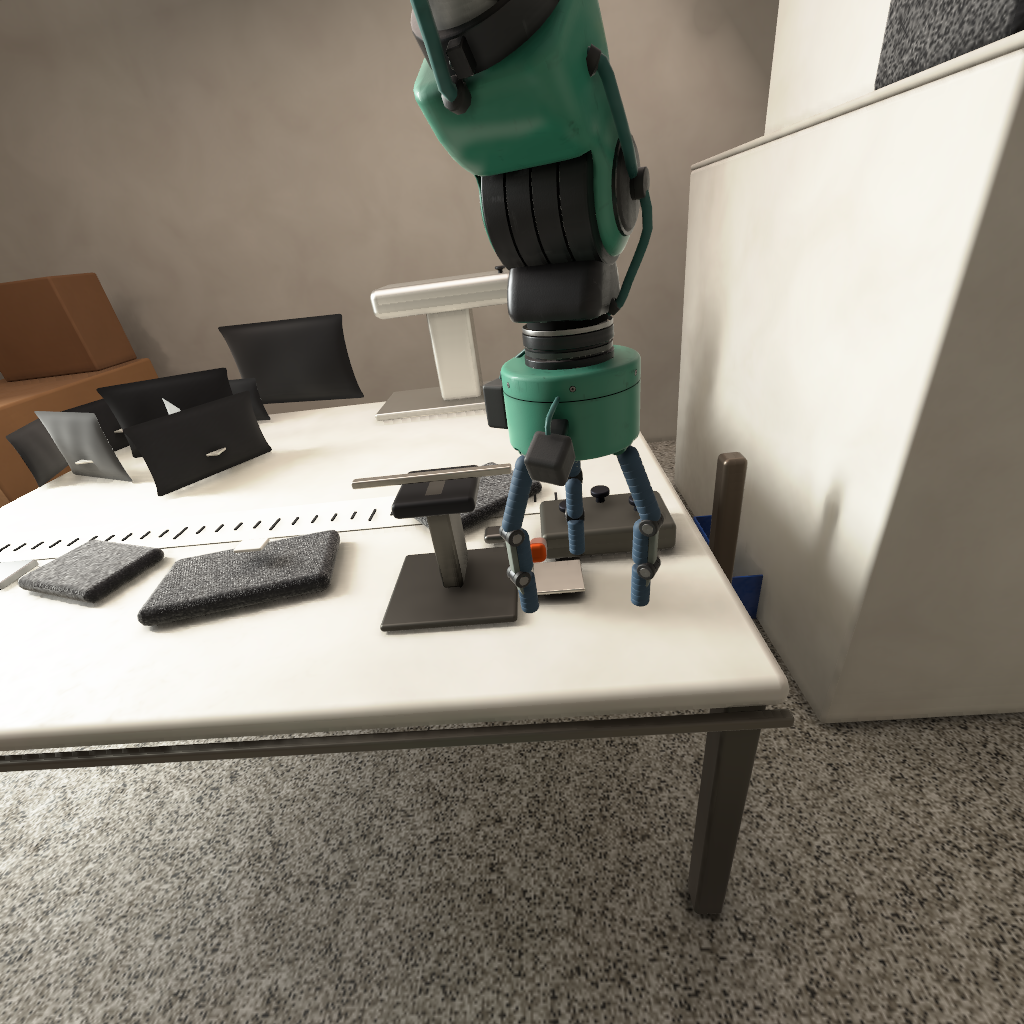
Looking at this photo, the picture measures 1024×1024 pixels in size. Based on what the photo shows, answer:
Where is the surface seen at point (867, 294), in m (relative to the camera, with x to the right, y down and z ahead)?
(0.751, -0.459, 1.020)

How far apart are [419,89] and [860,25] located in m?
1.52

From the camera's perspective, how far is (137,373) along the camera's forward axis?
267.3 centimetres

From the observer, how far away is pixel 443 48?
20.4 centimetres

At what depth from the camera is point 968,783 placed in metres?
1.20

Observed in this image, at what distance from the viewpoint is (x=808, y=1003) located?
2.973 feet

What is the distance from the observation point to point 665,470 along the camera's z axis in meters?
2.86

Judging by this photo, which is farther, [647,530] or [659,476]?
[659,476]

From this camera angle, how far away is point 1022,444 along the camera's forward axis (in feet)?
3.10

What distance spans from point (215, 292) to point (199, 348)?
374mm

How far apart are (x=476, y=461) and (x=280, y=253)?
2184 mm

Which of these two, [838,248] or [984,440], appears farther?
[838,248]

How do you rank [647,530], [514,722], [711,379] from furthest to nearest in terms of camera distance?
1. [711,379]
2. [514,722]
3. [647,530]

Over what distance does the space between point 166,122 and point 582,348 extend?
10.940 feet

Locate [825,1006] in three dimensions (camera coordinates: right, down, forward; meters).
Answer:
(0.584, 0.922, 0.900)

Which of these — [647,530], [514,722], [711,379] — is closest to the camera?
[647,530]

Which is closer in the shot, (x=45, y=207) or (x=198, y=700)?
(x=198, y=700)

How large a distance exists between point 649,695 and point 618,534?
33.1cm

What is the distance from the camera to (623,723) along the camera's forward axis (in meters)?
0.69

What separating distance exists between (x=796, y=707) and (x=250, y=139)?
11.338 ft

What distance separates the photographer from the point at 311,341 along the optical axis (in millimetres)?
2075

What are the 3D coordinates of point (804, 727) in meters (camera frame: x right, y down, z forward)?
(0.834, 0.614, 1.377)

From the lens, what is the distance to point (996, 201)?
0.75 metres
